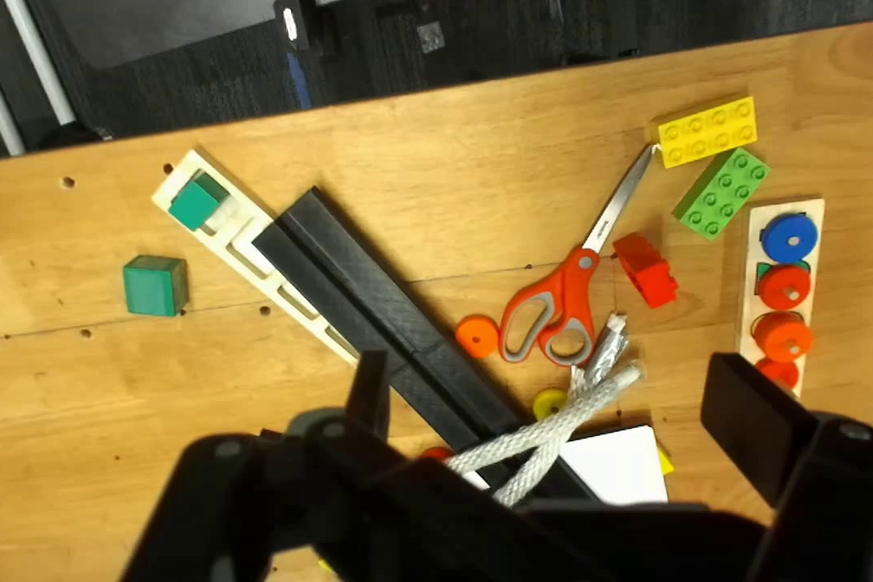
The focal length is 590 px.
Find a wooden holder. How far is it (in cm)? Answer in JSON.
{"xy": [751, 306], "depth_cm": 47.5}
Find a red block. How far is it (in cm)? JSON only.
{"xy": [646, 268], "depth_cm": 41.1}
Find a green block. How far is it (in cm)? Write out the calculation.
Pixel: (153, 286)
Edge pixels: (155, 256), (155, 316)
Span in the image = 316 − 256 = 60 px
Real span ≈ 4.7 cm
Distance = focal length × real span ÷ span in the image = 590 × 4.7 ÷ 60 = 46.2 cm
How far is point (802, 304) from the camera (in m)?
0.47
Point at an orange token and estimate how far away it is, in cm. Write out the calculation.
Pixel: (477, 335)
Edge pixels: (463, 317), (494, 351)
Span in the image = √((494 − 463)² + (351 − 317)²) = 46 px
Real span ≈ 4.0 cm
Distance = focal length × real span ÷ span in the image = 590 × 4.0 ÷ 46 = 51.3 cm
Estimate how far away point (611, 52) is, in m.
1.24
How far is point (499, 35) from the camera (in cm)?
123.5
